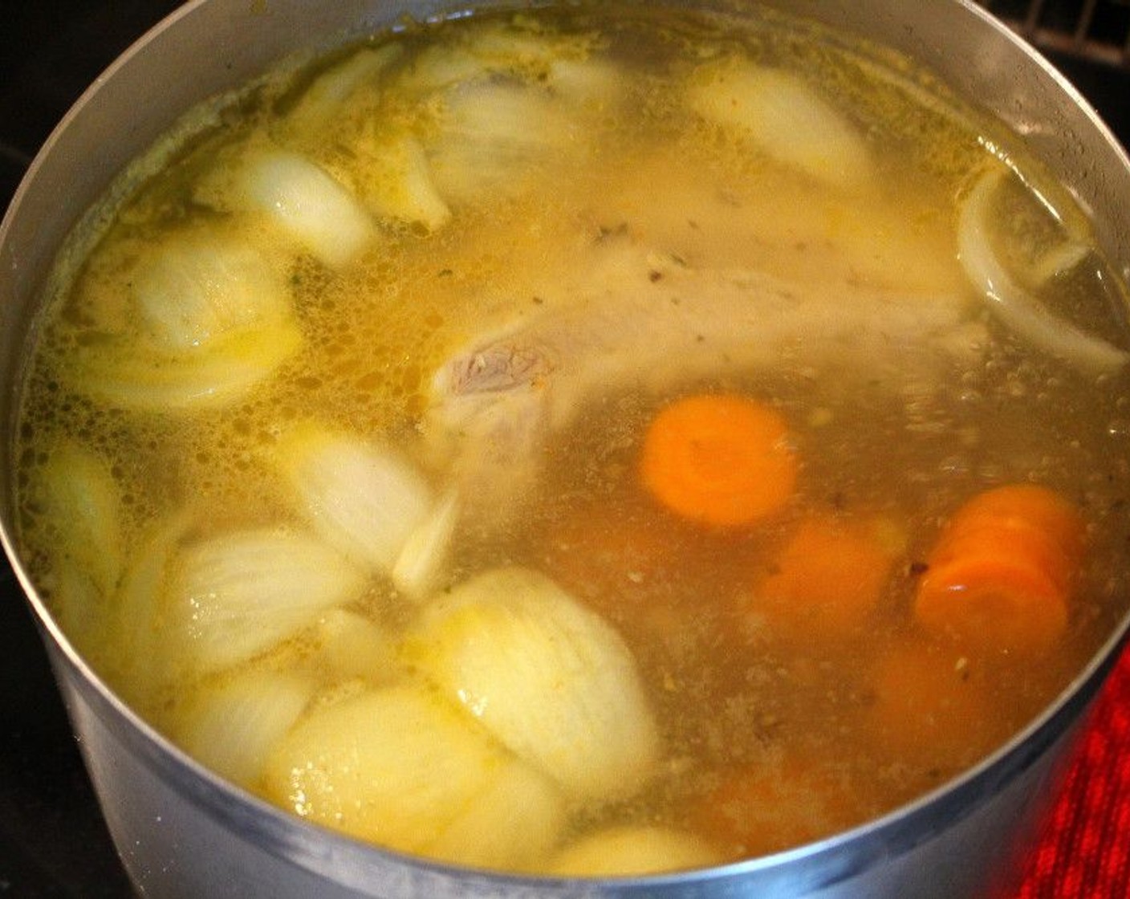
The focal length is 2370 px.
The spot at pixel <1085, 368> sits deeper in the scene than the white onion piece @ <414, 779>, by 7 cm.
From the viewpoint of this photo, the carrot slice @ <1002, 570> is 47 cm away.
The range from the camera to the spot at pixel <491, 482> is 49 cm.
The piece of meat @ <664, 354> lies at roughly 51 cm from the camera.
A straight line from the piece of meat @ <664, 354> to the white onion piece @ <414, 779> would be 12 cm long.
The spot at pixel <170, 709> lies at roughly 45 cm from the camera.
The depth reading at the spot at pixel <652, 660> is 47 cm.
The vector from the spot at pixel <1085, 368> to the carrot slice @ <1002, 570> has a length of 7 cm.
